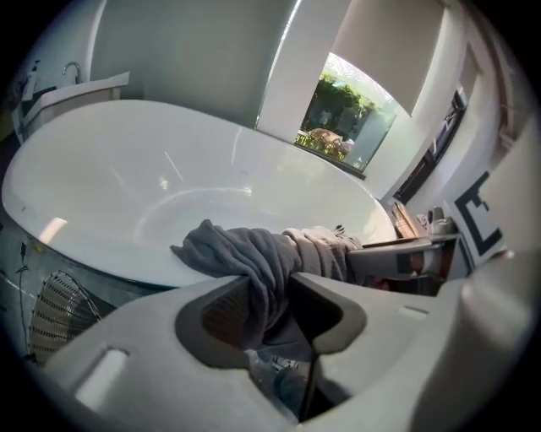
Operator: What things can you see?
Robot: I can see a bathtub, grey and beige fabric, a striped basket, a faucet, a window with a shade, plants outside and the gripper.
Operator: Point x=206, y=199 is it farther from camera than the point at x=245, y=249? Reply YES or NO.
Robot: YES
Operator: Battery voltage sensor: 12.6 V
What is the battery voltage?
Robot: The battery voltage is 12.6 V.
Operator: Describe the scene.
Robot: The view shows a bathroom with a large white tub, and grey and beige fabric is draped over its near edge. A gripper's jaws are in the foreground, close to the fabric. Behind the tub, greenery shows through a window with its shade partly lowered.
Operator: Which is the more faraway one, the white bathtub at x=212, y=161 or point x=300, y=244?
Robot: the white bathtub at x=212, y=161
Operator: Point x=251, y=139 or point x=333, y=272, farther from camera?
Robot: point x=251, y=139
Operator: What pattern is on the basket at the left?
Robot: It has a woven-looking pattern of dark and light stripes.
